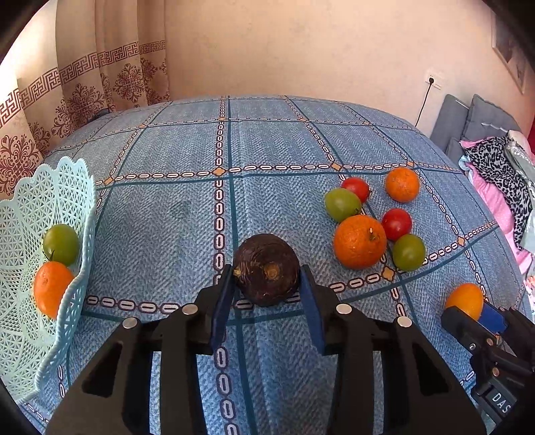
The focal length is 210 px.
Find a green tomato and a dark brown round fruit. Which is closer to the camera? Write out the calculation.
Green tomato: pixel (342, 204), depth ≈ 15.0 cm
Dark brown round fruit: pixel (266, 265), depth ≈ 10.8 cm
Depths: 10.8 < 15.0
Closer: dark brown round fruit
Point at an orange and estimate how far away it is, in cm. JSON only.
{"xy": [359, 243], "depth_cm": 12.0}
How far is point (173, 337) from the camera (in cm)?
6.1
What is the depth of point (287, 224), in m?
0.160
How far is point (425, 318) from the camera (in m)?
0.108
